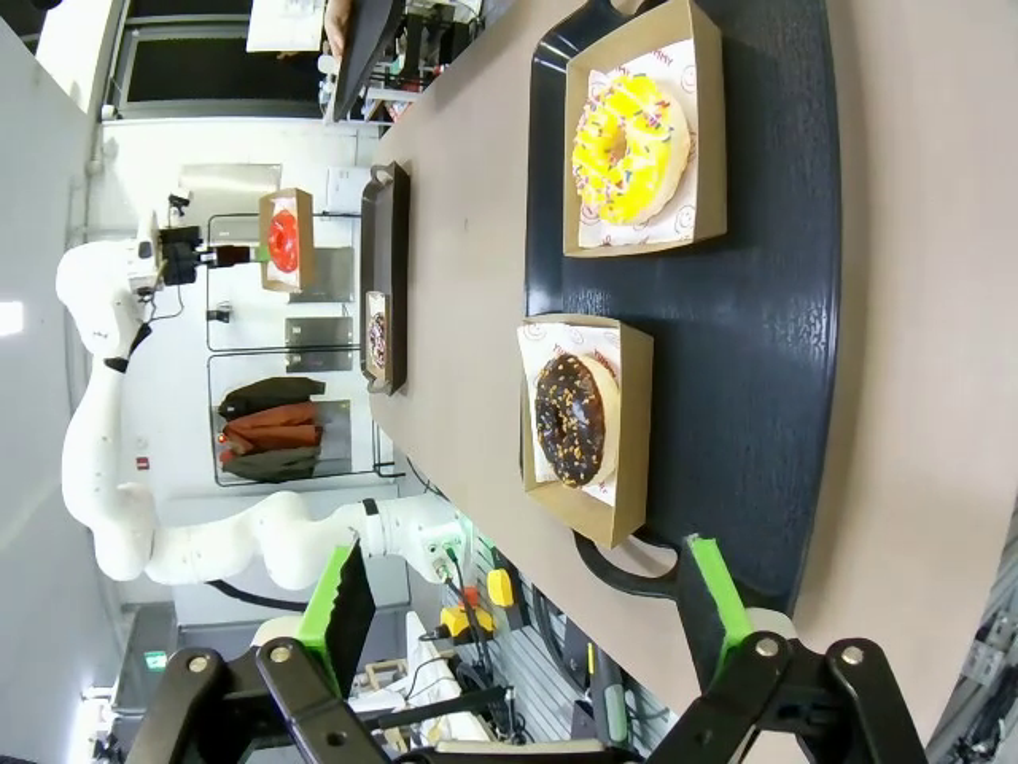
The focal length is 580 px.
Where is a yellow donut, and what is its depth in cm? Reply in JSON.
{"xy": [630, 147], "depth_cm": 30.9}
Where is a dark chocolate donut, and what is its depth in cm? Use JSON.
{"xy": [570, 406], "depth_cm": 39.1}
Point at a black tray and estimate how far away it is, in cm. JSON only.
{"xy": [737, 309], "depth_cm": 29.2}
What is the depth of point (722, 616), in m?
0.099
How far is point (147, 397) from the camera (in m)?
3.680
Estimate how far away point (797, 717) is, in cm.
8.5
